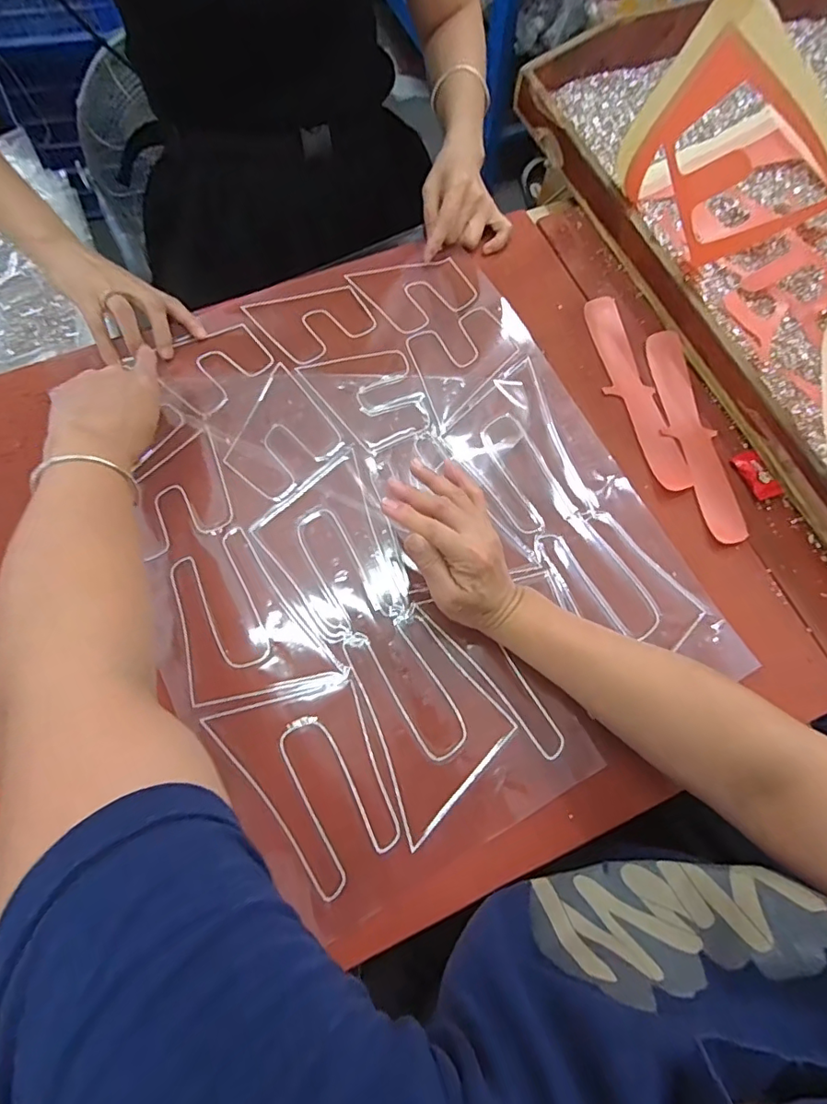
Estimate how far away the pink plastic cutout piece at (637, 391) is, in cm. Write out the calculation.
Edges: (588, 301), (673, 492)
Physical size ≈ 21.1 cm
Apparent size = √((673 − 588)² + (492 − 301)²) = 209 px
Focal length ≈ 520 px
Depth = focal length × physical size ÷ apparent size = 520 × 21.1 ÷ 209 = 52.5 cm
